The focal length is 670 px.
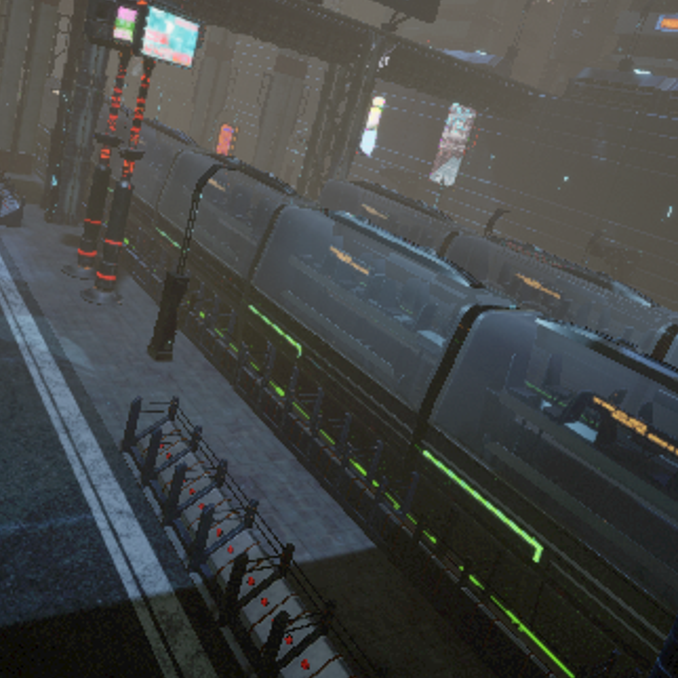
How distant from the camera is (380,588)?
12.7 m

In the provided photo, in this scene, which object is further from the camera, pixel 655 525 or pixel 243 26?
pixel 243 26

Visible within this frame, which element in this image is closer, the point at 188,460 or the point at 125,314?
the point at 188,460

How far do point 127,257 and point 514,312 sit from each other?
633 inches

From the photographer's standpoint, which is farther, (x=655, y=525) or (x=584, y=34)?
(x=584, y=34)

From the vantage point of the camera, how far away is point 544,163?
4091 cm

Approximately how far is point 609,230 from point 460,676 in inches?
1235

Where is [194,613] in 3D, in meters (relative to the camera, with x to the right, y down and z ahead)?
(-2.25, 4.18, 10.85)

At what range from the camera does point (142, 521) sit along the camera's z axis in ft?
40.9

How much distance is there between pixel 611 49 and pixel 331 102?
2788 centimetres

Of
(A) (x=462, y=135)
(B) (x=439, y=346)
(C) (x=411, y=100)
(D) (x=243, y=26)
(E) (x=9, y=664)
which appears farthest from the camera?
(C) (x=411, y=100)

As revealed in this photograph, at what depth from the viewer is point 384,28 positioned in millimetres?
31773

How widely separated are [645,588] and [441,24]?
2466 inches

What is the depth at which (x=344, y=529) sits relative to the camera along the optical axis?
14025 mm

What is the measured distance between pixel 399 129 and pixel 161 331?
123 ft

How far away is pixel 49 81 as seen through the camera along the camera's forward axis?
45.7 meters

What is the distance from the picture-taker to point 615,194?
37362 mm

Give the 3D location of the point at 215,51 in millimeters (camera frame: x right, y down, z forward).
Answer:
(-9434, -21998, 48955)

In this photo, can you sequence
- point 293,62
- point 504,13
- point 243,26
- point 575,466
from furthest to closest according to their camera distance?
1. point 504,13
2. point 293,62
3. point 243,26
4. point 575,466

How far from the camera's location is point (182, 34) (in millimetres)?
19441

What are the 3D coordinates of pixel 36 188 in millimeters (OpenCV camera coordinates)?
(-15728, -7891, 33750)

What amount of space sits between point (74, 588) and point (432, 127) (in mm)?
43444

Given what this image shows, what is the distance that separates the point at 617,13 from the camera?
5017cm
